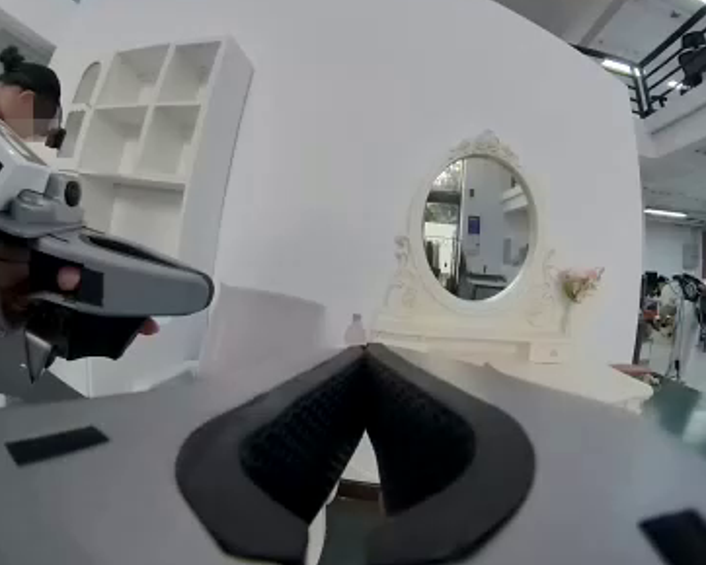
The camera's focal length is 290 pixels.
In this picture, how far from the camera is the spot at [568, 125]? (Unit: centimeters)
Approx. 99.3 cm.
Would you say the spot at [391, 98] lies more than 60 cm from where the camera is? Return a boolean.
True
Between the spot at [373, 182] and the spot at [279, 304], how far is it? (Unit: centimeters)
Approx. 63.2 cm.
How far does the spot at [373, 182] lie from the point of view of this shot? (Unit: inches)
Approx. 45.0 in.
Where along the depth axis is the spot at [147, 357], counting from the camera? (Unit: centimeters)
Approx. 91.4 cm.
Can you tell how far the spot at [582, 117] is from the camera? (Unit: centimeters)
Approx. 98.1 cm.
